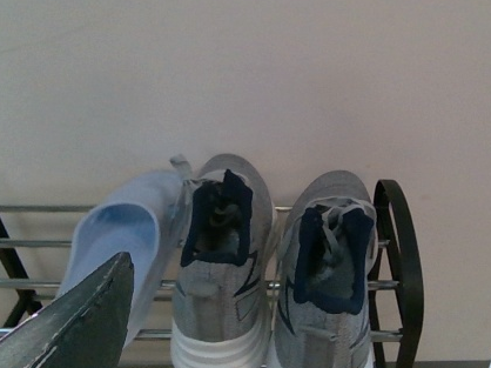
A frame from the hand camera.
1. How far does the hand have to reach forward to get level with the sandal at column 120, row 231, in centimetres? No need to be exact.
25 cm
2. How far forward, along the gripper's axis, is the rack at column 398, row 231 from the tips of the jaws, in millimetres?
238 mm
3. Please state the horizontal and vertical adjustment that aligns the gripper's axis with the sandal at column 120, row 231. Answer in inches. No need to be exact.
6 in left, 7 in down
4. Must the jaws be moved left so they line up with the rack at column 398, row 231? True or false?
false
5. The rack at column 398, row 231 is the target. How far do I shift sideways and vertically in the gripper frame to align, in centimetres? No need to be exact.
8 cm right, 18 cm down
